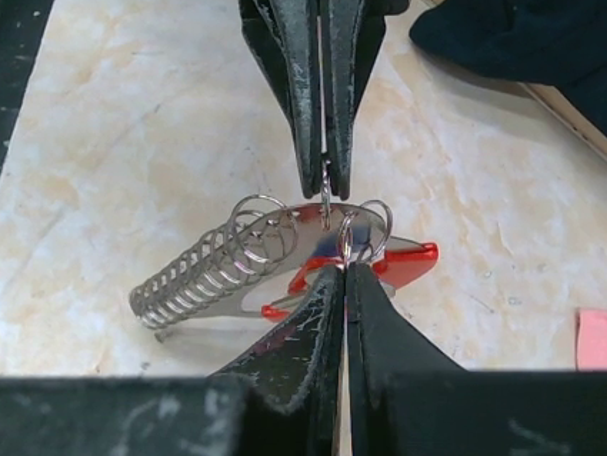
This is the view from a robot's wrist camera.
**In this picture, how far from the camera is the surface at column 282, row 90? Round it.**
Around 18 cm.

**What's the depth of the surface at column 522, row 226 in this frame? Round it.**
It's roughly 39 cm from the lens.

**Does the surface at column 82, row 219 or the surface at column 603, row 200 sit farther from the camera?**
The surface at column 603, row 200 is the more distant one.

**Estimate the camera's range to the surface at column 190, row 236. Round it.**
Estimated at 32 cm.

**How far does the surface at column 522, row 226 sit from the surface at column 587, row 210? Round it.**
Close to 7 cm.

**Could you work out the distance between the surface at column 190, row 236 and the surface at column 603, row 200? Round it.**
~32 cm

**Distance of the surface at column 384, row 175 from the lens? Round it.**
Around 37 cm.

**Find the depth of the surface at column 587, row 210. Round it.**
41 cm.

